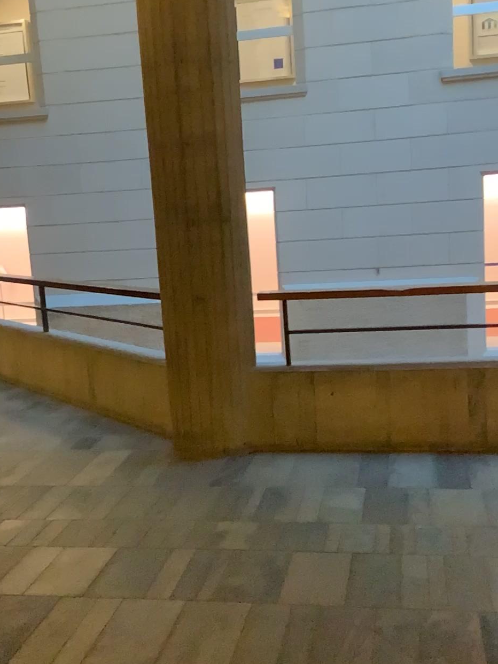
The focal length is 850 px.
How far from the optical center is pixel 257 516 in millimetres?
4010

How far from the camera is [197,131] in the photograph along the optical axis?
4637mm

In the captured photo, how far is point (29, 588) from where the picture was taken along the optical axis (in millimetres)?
3377

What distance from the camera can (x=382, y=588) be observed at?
10.6 feet

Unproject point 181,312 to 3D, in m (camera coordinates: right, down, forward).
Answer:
(-0.38, -0.11, 4.79)

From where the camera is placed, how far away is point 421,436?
15.8 feet

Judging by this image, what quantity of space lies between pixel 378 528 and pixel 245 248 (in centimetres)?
189

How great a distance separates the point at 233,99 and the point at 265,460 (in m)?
2.06

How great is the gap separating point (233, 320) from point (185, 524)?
1.36 metres

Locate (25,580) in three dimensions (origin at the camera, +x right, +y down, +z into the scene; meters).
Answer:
(-0.91, 1.01, 3.45)

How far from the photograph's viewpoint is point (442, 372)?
485cm

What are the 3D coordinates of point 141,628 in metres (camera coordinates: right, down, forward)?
(-0.38, 1.05, 3.03)

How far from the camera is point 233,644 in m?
2.90

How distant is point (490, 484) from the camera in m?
4.22

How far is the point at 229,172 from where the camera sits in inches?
188
